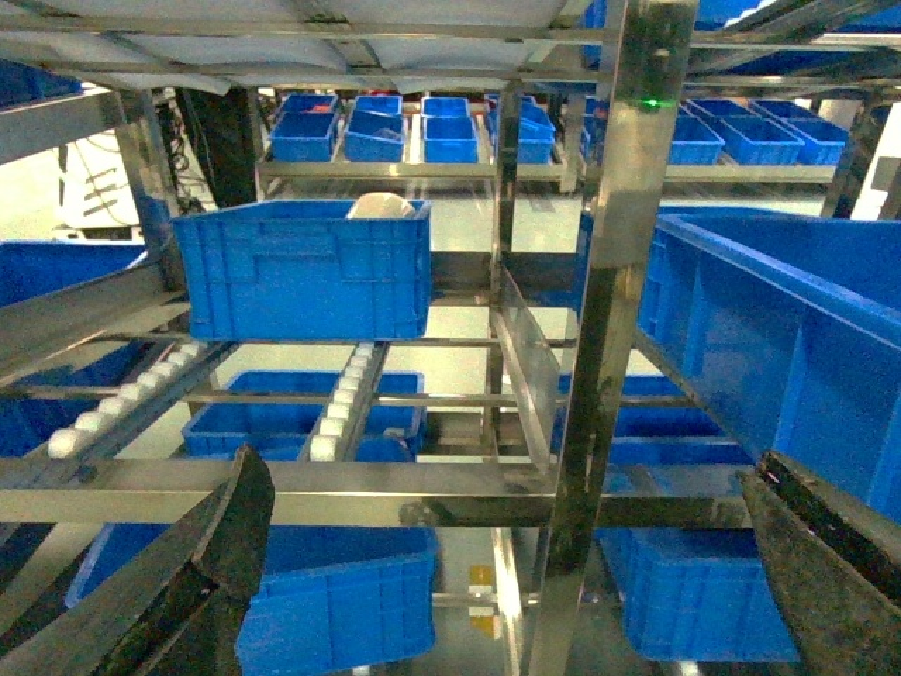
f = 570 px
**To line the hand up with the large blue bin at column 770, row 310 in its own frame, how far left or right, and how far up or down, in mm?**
239 millimeters to the right and 135 millimeters down

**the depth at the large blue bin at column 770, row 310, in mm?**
459 millimeters

